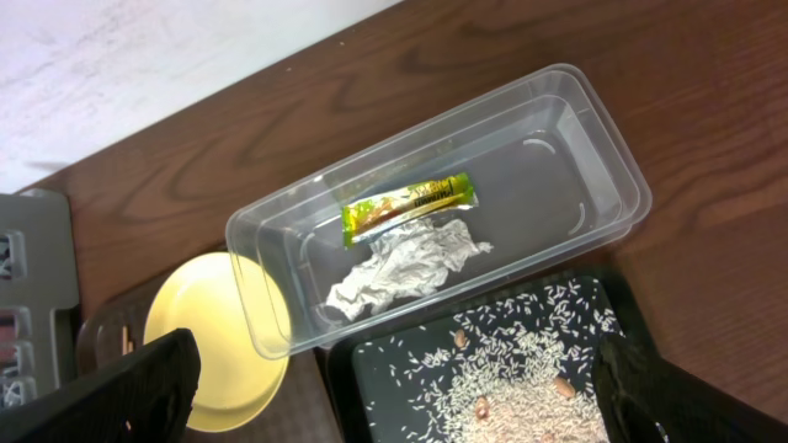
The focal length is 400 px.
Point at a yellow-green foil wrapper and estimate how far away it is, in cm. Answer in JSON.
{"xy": [382, 211], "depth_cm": 39.8}
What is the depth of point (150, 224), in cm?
50.8
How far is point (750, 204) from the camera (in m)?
0.335
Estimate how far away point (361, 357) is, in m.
0.401
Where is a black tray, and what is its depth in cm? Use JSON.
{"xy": [617, 295], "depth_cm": 34.6}
